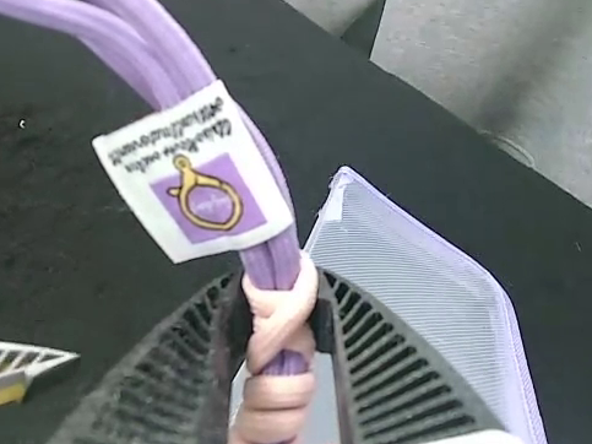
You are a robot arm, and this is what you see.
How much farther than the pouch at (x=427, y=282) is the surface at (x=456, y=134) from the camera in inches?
3.1 inches
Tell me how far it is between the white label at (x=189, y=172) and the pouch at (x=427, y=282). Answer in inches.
9.5 inches
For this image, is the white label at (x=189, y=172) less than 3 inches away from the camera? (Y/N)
N
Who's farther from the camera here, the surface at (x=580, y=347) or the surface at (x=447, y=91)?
the surface at (x=447, y=91)
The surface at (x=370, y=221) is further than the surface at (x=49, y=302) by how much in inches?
2.0 inches
